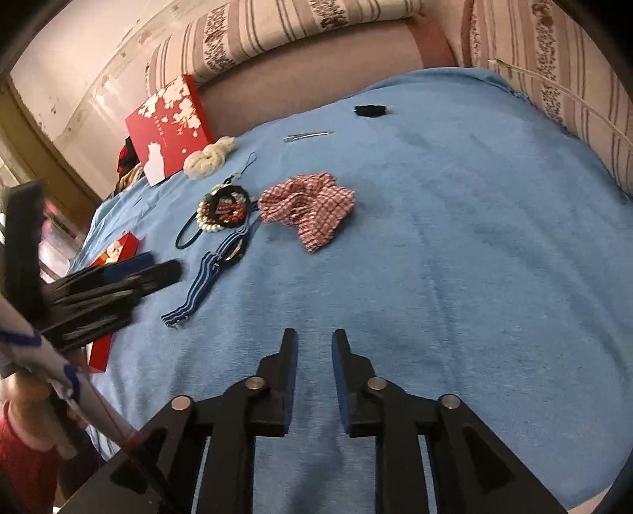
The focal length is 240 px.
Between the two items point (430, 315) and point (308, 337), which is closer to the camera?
point (430, 315)

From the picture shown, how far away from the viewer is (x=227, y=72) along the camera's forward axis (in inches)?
16.62

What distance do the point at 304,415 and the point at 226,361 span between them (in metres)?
0.080

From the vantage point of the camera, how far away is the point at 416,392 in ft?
0.399

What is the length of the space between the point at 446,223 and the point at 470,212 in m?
0.027

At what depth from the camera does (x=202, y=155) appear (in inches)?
16.36

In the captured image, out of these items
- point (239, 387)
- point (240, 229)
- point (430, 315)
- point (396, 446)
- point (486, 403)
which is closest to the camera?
point (396, 446)

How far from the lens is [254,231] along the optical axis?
0.262 meters

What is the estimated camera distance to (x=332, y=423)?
0.130 meters

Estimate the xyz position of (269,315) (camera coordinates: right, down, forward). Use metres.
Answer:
(-0.035, 0.036, 0.194)

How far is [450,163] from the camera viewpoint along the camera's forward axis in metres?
0.207

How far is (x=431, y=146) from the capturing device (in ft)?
0.759

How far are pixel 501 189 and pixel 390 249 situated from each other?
5.17 inches

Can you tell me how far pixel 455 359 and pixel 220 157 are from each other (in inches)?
18.69

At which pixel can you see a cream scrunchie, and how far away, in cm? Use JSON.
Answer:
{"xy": [210, 158], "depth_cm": 41.2}

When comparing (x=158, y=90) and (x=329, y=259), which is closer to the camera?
(x=329, y=259)

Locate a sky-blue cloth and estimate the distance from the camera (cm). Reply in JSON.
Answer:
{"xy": [455, 257], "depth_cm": 15.7}

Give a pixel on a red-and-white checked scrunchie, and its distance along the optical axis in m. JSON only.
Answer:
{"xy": [307, 206], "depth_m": 0.217}

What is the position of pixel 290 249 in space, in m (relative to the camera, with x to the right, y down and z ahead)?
(-0.021, -0.020, 0.226)

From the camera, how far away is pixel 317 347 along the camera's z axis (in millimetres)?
164
